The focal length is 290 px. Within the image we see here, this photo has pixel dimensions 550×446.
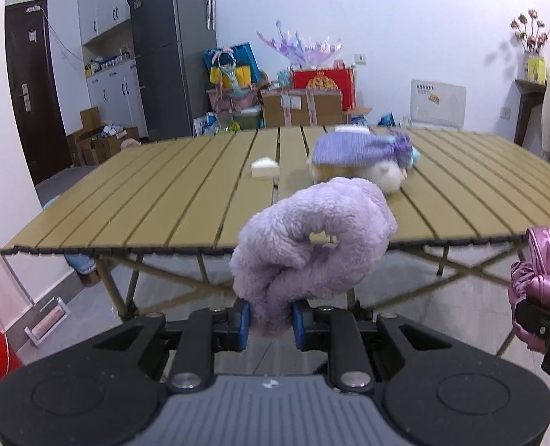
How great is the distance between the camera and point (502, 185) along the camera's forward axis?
38.1 centimetres

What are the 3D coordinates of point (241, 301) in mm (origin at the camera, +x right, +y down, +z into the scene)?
(-15, 35, 127)

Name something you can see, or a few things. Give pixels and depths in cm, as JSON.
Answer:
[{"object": "slatted folding table", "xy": [165, 203], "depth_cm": 40.7}]

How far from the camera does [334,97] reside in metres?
1.568

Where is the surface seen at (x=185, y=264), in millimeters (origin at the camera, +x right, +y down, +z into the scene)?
(-351, 161, 1093)

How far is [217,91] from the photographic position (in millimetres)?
2045

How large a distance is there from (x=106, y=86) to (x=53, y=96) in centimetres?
66.5

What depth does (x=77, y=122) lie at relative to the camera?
273.3 cm

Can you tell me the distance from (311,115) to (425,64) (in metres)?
1.043

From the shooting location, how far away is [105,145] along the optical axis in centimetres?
249.4

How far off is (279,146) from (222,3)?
230.9 cm

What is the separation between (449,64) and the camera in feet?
5.337

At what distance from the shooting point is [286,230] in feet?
0.399

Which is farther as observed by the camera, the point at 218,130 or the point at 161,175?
the point at 218,130

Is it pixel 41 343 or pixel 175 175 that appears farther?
pixel 41 343

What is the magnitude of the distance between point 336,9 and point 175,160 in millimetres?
2013

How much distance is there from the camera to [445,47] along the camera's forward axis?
157.3cm

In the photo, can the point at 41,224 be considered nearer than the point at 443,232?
No
